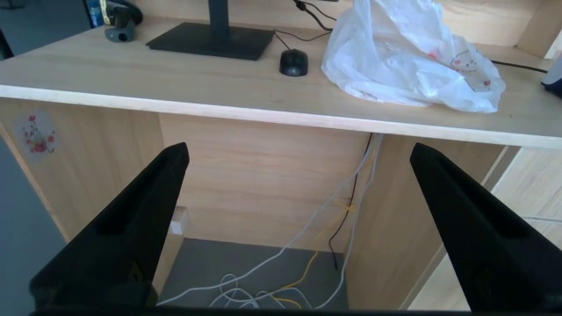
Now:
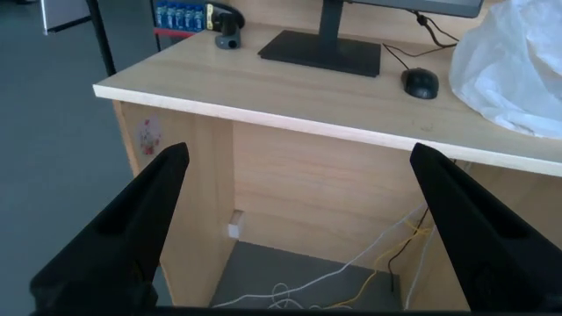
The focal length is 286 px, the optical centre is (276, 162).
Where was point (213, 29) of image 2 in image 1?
[110, 24]
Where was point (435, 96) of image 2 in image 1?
[305, 73]
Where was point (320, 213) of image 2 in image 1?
[258, 201]
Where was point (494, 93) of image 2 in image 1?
[348, 66]
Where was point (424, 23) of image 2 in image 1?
[304, 8]
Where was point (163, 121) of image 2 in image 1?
[56, 115]
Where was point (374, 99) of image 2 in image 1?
[244, 79]
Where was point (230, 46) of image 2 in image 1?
[120, 38]
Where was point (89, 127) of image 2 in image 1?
hidden
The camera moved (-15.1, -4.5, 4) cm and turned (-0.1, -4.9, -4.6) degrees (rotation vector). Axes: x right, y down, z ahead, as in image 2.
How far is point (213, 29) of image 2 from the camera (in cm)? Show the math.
Match in image 1: (110, 24)
Lens distortion: small
Without the rotation = (110, 24) rotated by (0.1, 4.9, 4.6) degrees = (152, 18)
Disparity in x = 152 − 213 = -61 px
Pixels from centre = 152 − 276 = -124 px
Depth = (focal length × move right − pixels from centre × move ahead) ÷ disparity = (286 × (-15.1) − (-124) × 4) ÷ (-61) = (-4318.6 − (-496)) ÷ (-61) = -3822.6 ÷ (-61) = 62.7 cm
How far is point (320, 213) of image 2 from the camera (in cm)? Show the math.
Match in image 1: (258, 201)
Lens distortion: small
Without the rotation = (258, 201) rotated by (0.1, 4.9, 4.6) degrees = (279, 200)
Disparity in x = 279 − 320 = -41 px
Pixels from centre = 279 − 276 = 3 px
Depth = (focal length × move right − pixels from centre × move ahead) ÷ disparity = (286 × (-15.1) − 3 × 4) ÷ (-41) = (-4318.6 − 12) ÷ (-41) = -4330.6 ÷ (-41) = 105.6 cm
